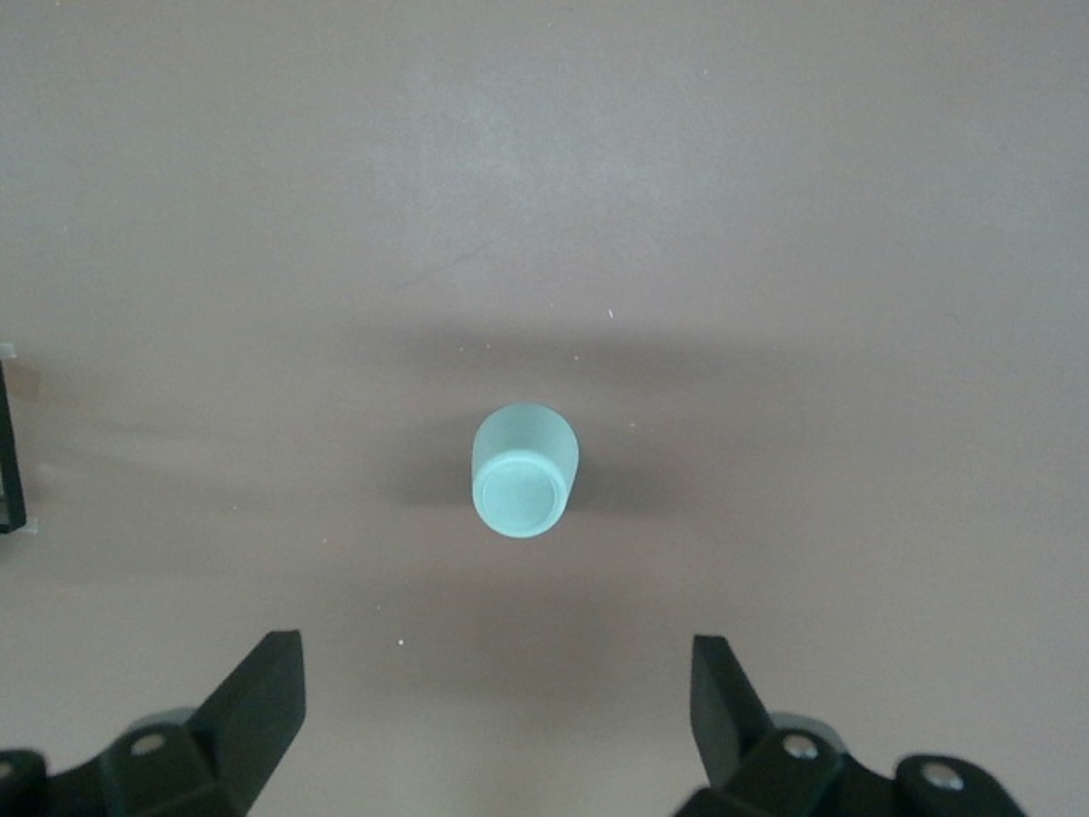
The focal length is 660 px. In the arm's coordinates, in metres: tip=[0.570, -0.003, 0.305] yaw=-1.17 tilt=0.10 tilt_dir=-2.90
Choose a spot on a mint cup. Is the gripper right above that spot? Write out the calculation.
Mint cup: pixel (524, 470)
Where the gripper would land: (536, 402)
Offset right in the image ≈ -0.005 m
Offset up in the image ≈ -0.025 m
Image right, in the arm's axes = (cos(yaw), sin(yaw)) = (cos(-1.17), sin(-1.17)) = (0.390, -0.921)
Image up, in the arm's axes = (-sin(yaw), cos(yaw)) = (0.921, 0.390)
Move = offset right × image right + offset up × image up = -0.005 × (0.390, -0.921) + (-0.025) × (0.921, 0.390) = (-0.025, -0.005) m
New position = tip + move = (0.570, -0.003) + (-0.025, -0.005) = (0.545, -0.008) m
Distance to move = √((-0.025)² + (-0.005)²) = 0.025 m
Lined up (within 0.02 m)? 0.025 ≥ 0.02, so no
